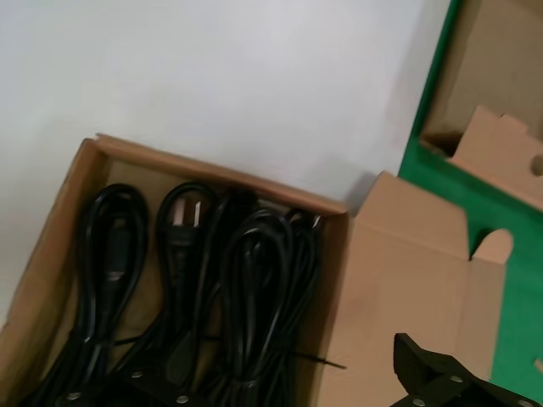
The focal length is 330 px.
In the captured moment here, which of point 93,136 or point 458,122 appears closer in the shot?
point 93,136

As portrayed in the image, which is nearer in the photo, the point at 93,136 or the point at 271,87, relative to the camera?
the point at 93,136

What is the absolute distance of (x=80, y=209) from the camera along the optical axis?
0.709 ft

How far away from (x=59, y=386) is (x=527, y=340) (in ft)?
1.423

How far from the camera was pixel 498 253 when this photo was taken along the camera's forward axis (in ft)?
1.124

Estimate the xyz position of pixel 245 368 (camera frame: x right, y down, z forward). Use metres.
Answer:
(-0.018, 0.107, 0.218)

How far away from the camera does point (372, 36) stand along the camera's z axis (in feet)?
1.016

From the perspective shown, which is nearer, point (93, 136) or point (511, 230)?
point (93, 136)

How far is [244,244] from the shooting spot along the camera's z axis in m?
0.216

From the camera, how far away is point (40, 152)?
8.94 inches

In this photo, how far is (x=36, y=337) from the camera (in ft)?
0.682

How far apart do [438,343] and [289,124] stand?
25.0 centimetres

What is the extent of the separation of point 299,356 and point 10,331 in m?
0.184

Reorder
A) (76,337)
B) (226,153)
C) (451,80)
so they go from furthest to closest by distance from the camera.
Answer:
(451,80) → (226,153) → (76,337)

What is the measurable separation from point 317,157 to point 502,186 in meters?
0.165

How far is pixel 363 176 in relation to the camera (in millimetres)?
300

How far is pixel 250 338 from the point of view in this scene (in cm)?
21.5

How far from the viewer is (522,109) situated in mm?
361

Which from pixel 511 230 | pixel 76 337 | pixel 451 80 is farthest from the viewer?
pixel 511 230

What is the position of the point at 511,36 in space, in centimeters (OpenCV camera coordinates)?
(26.0, -18.5, 36.0)

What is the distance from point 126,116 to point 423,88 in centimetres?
27.3

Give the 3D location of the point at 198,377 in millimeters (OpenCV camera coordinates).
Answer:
(-57, 131, 252)

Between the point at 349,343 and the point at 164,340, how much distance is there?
0.445ft
